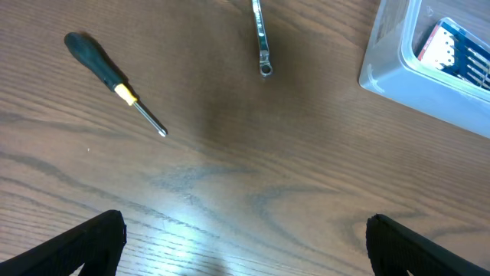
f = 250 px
Q1. How far does the shiny metal wrench lie from the point of view of this shot? (Unit: cm) No need to be exact.
A1. 29

Q2. Could you tell me how long the black screwdriver handle is in the real world? (Unit: cm) No need to be exact.
A2. 8

Q3. width check, the black screwdriver handle vs 0.95 centimeters: is it wider
(Y/N)
A3. Y

Q4. Say how far the shiny metal wrench at (264, 64) is from the black screwdriver handle at (82, 47). (Unit: cm) No need to be exact.
A4. 20

